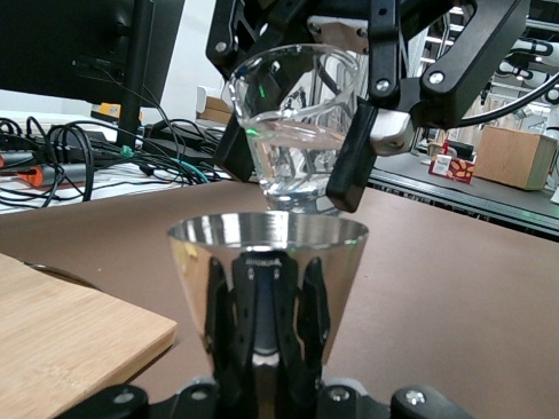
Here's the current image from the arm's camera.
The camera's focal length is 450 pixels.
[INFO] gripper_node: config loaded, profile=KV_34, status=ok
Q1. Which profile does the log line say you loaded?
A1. KV_34

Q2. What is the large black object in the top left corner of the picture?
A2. It is a computer monitor on a stand.

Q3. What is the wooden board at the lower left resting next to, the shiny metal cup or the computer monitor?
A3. The wooden board is next to the shiny metal cup.

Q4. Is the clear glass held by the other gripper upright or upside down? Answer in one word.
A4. Upright

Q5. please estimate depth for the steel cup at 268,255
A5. It's 9.4 centimetres away.

